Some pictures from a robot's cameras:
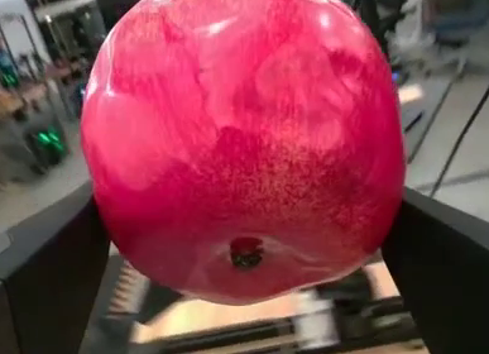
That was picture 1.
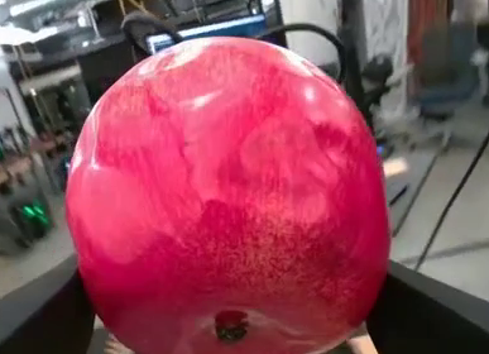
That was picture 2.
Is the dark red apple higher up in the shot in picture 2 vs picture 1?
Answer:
no
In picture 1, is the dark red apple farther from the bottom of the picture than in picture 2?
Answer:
yes
